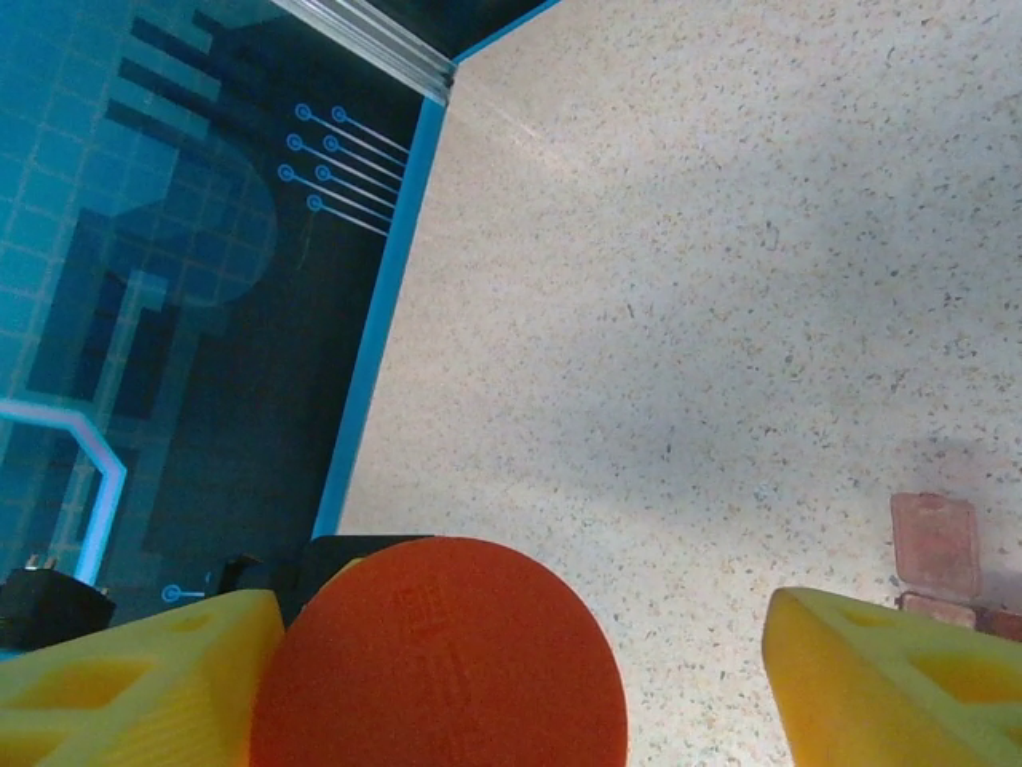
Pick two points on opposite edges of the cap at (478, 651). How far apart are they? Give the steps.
Actual size ≈ 5.2 cm
Edge pixels: (275, 651), (612, 651)
Size in the image = 612 − 275 = 337 px
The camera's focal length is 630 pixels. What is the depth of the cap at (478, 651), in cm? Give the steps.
Distance from the camera = focal length × actual size ÷ size in the image = 630 × 5.2 ÷ 337 = 9.7 cm
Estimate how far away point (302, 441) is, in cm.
71.9
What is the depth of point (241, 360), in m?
0.67
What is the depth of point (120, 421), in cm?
60.1
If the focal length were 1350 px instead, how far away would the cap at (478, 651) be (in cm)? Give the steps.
Distance from the camera = focal length × actual size ÷ size in the image = 1350 × 5.2 ÷ 337 = 20.8 cm
